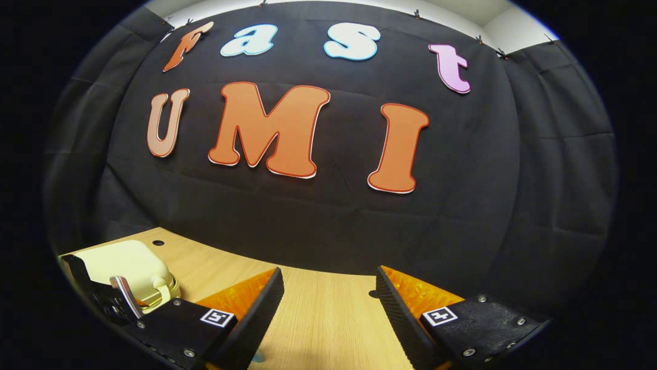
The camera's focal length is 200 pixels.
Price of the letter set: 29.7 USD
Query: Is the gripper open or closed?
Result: The gripper is open.
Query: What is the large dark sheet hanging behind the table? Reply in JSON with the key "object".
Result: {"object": "black cloth backdrop"}
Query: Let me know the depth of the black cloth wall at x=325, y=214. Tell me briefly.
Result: Its depth is about 0.577 meters.
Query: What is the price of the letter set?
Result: 29.7 USD
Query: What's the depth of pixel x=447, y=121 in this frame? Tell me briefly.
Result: About 0.541 meters.
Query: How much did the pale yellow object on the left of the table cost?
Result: Can't tell from the photo.
